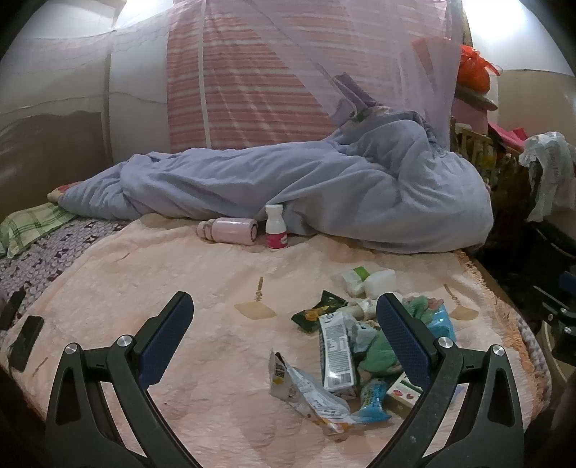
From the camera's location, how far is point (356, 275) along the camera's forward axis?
40.4 centimetres

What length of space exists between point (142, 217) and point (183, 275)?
0.371m

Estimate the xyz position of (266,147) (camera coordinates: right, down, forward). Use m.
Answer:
(-0.053, -0.254, 0.605)

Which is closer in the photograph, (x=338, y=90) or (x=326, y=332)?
(x=326, y=332)

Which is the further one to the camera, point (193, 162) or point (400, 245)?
point (193, 162)

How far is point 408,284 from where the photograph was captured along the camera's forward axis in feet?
1.282

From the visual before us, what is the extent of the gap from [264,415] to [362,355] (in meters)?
0.144

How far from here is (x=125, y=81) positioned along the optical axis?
3.715 feet

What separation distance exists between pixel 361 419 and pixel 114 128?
2.247 m

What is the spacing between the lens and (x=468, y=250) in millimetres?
437

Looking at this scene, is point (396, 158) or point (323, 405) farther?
point (396, 158)

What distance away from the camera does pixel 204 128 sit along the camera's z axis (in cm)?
126.5

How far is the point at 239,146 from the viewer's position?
1.436 metres

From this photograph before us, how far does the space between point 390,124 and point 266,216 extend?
401 mm

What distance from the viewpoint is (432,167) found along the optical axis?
40.7 centimetres

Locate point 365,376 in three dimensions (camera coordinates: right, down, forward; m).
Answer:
(0.100, 0.174, 0.220)

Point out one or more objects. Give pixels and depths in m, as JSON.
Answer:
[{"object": "pink bedspread", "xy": [202, 273], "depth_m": 0.446}]

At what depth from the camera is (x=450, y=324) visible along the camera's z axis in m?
0.256
